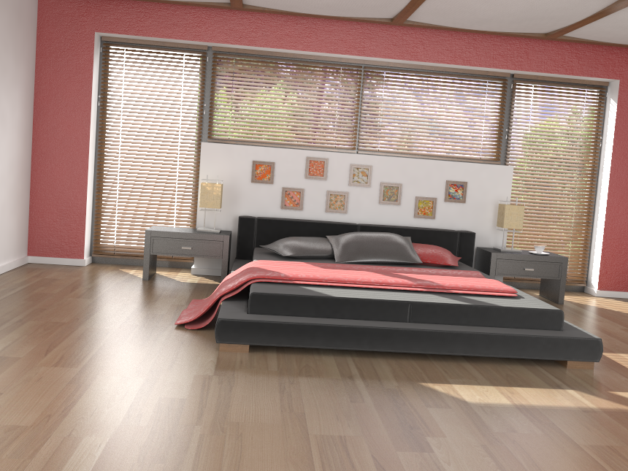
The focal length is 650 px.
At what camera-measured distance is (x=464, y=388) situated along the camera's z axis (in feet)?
10.5

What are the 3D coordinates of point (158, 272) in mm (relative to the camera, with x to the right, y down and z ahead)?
(-1399, 335, 5857)

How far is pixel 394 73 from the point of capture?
20.2ft

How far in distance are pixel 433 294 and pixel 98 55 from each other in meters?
3.86

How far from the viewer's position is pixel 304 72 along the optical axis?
6.09 meters

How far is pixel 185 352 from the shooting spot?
11.4 ft

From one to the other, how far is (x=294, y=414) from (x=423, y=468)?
63cm

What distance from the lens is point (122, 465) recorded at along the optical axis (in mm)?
2158

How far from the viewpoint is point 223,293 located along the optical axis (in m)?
3.98

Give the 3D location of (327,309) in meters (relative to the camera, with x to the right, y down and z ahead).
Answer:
(0.08, 0.42, 3.69)

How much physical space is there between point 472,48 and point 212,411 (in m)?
4.55

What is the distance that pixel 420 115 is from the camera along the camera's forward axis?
6.22 m

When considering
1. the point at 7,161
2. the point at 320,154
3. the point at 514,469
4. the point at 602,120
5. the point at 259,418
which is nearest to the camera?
the point at 514,469

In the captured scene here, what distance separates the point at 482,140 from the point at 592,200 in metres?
1.28

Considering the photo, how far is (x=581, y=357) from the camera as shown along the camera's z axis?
3.69 meters

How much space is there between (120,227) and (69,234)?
0.45 metres

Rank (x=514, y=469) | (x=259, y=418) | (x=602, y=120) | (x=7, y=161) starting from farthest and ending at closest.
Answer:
(x=602, y=120) → (x=7, y=161) → (x=259, y=418) → (x=514, y=469)

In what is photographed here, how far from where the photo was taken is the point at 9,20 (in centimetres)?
506

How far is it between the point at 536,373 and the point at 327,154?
2980 millimetres

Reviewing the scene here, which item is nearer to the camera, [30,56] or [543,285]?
[30,56]

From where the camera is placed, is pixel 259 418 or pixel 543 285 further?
pixel 543 285

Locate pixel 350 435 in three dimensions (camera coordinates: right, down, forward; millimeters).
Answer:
(144, 777, 2538)

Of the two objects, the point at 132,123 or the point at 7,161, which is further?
the point at 132,123
